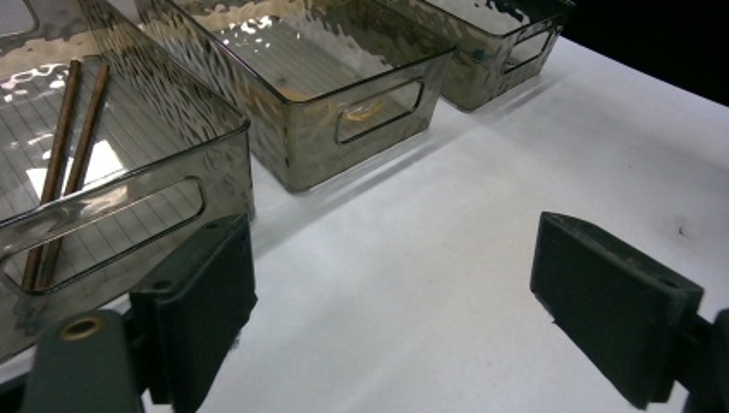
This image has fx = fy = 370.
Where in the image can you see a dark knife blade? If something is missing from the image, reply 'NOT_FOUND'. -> NOT_FOUND
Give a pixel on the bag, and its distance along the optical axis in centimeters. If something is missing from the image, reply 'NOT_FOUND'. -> NOT_FOUND
